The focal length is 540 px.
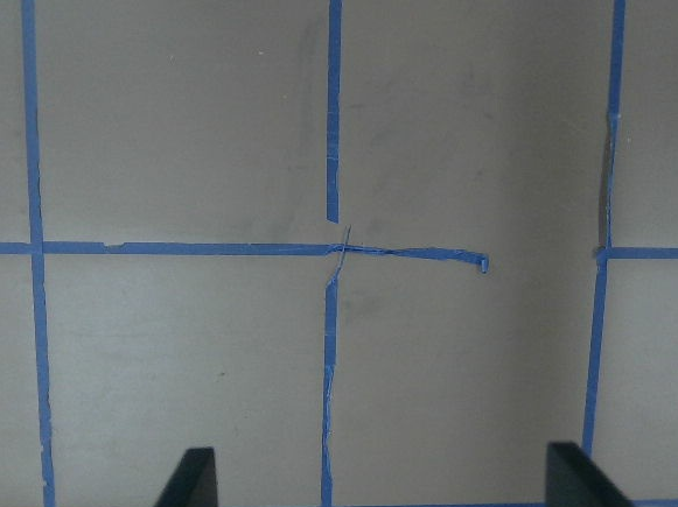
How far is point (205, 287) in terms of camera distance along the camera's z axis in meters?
0.45

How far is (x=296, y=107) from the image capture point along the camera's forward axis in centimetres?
44.1

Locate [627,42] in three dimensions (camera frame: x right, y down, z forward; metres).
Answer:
(0.238, -0.174, 0.449)

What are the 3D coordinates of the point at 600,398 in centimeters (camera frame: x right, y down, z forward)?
(23.4, 12.9, 48.2)

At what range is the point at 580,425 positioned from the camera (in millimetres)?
484

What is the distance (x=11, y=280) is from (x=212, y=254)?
166 millimetres

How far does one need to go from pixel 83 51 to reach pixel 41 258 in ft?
0.55

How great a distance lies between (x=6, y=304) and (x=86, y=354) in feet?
0.25

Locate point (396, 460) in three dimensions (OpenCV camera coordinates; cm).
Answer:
(5.1, 18.5, 47.8)

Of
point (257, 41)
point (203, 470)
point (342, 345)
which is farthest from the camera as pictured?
point (342, 345)

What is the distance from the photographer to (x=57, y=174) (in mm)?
436

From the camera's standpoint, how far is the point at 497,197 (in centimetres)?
45.8

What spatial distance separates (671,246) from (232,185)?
38.0cm

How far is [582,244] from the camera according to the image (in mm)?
466

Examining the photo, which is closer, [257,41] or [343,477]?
[257,41]

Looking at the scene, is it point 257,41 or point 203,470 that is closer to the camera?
point 203,470

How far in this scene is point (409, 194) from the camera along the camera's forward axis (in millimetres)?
453

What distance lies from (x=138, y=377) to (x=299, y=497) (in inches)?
6.94

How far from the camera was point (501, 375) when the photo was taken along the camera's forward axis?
18.69 inches

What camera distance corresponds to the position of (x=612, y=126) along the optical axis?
0.46 m

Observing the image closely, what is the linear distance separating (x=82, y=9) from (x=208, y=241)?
204mm

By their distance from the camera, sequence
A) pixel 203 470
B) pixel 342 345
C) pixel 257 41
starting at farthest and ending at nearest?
pixel 342 345
pixel 257 41
pixel 203 470

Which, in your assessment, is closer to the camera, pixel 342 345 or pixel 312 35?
pixel 312 35
